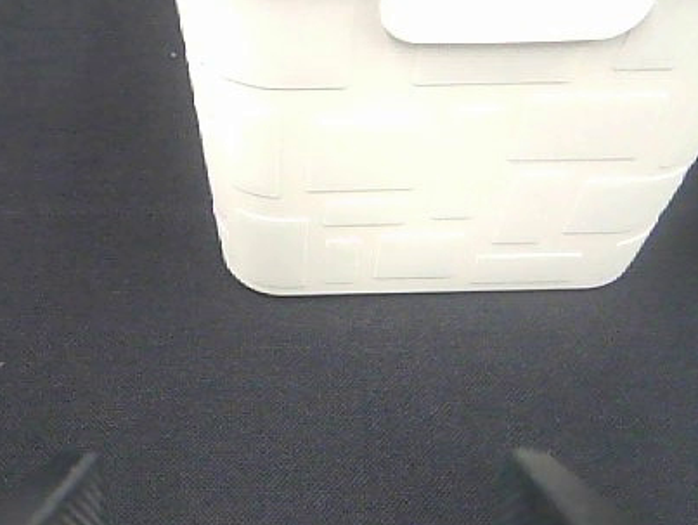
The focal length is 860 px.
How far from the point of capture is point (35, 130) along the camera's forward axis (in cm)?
51.2

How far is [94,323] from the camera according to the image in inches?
16.74

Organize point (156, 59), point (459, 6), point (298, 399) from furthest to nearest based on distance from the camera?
1. point (156, 59)
2. point (298, 399)
3. point (459, 6)

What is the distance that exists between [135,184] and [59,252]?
2.45 inches

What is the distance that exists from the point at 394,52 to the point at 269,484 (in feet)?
0.625

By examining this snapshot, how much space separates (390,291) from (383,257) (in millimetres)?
32

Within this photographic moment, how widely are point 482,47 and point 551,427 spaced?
0.184m

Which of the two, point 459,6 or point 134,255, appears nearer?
point 459,6

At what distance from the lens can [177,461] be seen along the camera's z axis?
1.246 ft

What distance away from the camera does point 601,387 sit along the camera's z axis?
1.384 feet

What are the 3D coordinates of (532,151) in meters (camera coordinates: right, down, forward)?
(0.075, -0.045, 0.362)

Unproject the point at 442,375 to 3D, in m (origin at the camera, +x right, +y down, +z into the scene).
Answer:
(0.045, 0.054, 0.420)

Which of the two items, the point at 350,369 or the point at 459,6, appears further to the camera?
the point at 350,369

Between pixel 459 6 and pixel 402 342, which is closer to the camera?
pixel 459 6

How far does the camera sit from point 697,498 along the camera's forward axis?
15.25 inches

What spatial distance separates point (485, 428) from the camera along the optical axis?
403 mm

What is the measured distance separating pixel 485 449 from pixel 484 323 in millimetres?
72

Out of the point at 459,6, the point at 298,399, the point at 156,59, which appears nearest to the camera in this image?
the point at 459,6

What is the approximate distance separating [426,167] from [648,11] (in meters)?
0.102

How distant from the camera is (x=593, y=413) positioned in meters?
0.412

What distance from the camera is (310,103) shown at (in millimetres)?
328

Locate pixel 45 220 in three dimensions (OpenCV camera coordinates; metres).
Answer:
(-0.165, -0.023, 0.466)

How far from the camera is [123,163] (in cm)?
49.9
